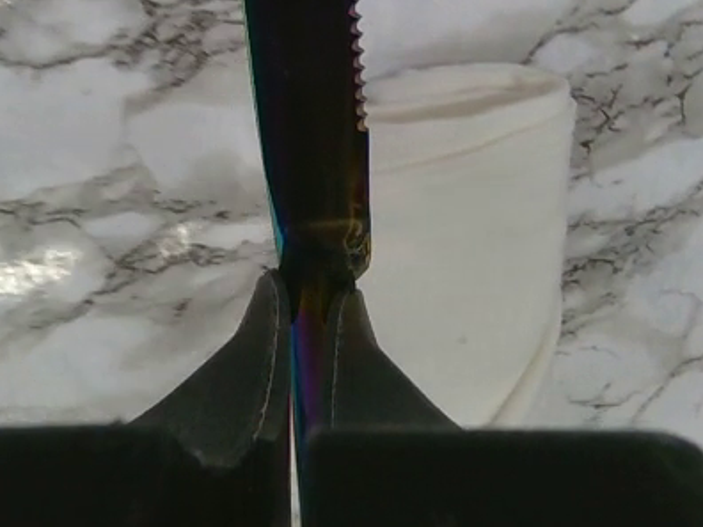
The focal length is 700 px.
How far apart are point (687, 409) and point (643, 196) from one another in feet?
0.372

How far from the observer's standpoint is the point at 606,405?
1.007 feet

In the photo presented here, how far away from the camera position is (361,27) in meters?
0.217

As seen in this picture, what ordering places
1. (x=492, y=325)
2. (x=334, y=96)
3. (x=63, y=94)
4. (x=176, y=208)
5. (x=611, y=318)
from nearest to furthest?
(x=334, y=96) < (x=63, y=94) < (x=176, y=208) < (x=492, y=325) < (x=611, y=318)

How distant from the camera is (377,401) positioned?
8.6cm

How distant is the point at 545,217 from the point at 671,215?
0.072 meters

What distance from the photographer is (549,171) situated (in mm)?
231

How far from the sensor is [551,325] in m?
0.263

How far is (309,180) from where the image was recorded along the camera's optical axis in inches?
4.99

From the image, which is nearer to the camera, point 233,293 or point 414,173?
point 414,173

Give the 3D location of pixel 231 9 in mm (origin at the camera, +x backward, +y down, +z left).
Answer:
(-207, -77, 36)

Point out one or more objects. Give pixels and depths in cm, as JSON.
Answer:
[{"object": "purple-blue utensil", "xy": [295, 15], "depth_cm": 11.3}]

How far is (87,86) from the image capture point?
0.674 feet

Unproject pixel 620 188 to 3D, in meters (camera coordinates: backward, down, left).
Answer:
(-0.265, -0.029, -0.103)

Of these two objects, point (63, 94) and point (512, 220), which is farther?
point (512, 220)

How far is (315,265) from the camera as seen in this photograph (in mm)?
135

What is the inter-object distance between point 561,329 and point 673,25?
12.3cm

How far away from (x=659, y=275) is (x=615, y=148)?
63mm
